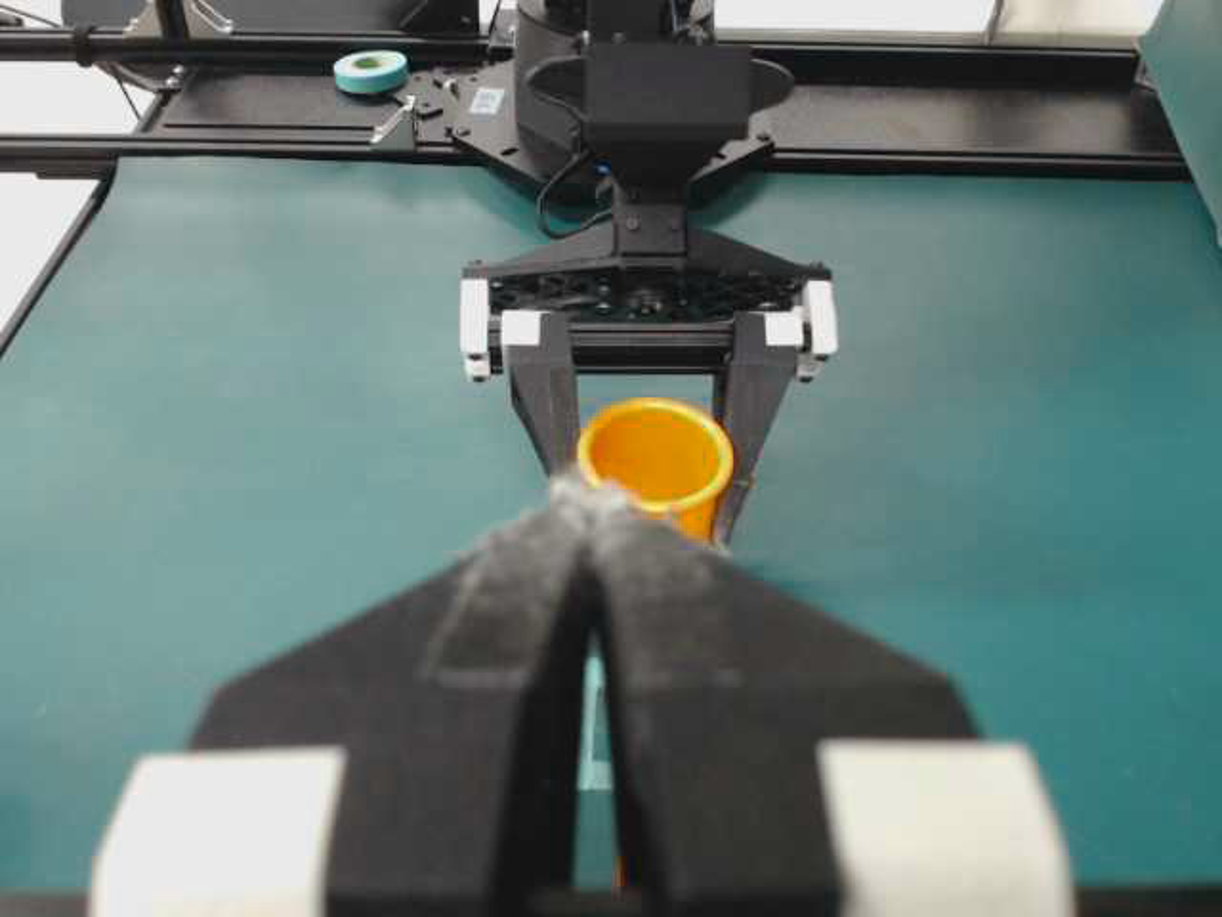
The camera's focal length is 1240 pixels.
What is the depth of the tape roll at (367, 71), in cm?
60.4
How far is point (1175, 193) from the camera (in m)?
0.548
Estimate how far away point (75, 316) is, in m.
0.470
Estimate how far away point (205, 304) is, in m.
0.476
